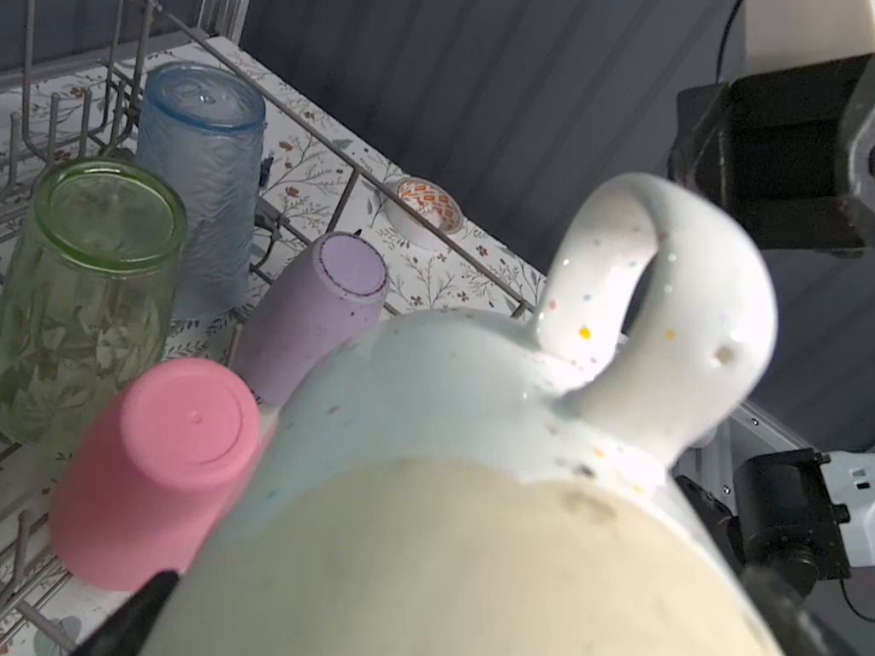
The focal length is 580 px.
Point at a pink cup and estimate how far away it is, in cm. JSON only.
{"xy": [163, 460], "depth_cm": 23.3}
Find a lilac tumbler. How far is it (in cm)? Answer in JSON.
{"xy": [323, 304], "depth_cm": 33.9}
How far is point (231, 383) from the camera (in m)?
0.269
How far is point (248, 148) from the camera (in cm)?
34.2
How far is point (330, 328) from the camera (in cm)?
34.7
